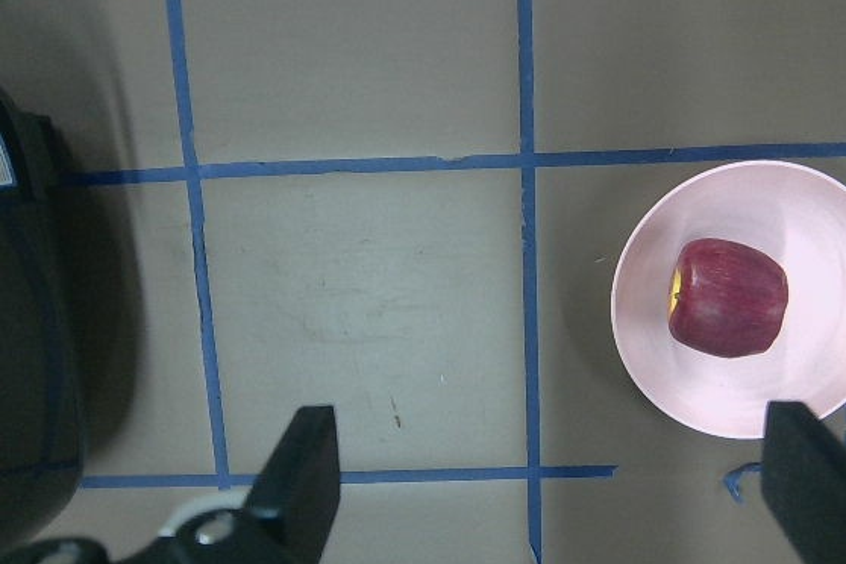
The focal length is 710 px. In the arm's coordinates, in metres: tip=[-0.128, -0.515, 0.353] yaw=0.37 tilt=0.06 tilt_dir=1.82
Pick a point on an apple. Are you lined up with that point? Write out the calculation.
Apple: at (730, 296)
Going straight down, the gripper lands at: (521, 232)
Offset right in the picture ≈ 0.128 m
Offset up in the picture ≈ -0.032 m
Picture right, in the arm's axes = (cos(yaw), sin(yaw)) = (cos(0.37), sin(0.37)) = (0.932, 0.362)
Picture up, in the arm's axes = (-sin(yaw), cos(yaw)) = (-0.362, 0.932)
Move = offset right × picture right + offset up × picture up = 0.128 × (0.932, 0.362) + (-0.032) × (-0.362, 0.932) = (0.131, 0.017) m
Goal = tip + move = (-0.128, -0.515) + (0.131, 0.017) = (0.003, -0.498) m
Length of the move = √(0.131² + 0.017²) = 0.132 m
Lined up (within 0.02 m)? 0.132 ≥ 0.02, so no
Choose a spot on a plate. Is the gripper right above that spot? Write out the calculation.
Plate: at (827, 216)
Going straight down, the gripper lands at: (521, 232)
Offset right in the picture ≈ 0.213 m
Offset up in the picture ≈ 0.010 m
Picture right, in the arm's axes = (cos(yaw), sin(yaw)) = (cos(0.37), sin(0.37)) = (0.932, 0.362)
Picture up, in the arm's axes = (-sin(yaw), cos(yaw)) = (-0.362, 0.932)
Move = offset right × picture right + offset up × picture up = 0.213 × (0.932, 0.362) + 0.010 × (-0.362, 0.932) = (0.195, 0.086) m
Goal = tip + move = (-0.128, -0.515) + (0.195, 0.086) = (0.067, -0.429) m
Length of the move = √(0.195² + 0.086²) = 0.213 m
Lined up (within 0.02 m)? 0.213 ≥ 0.02, so no
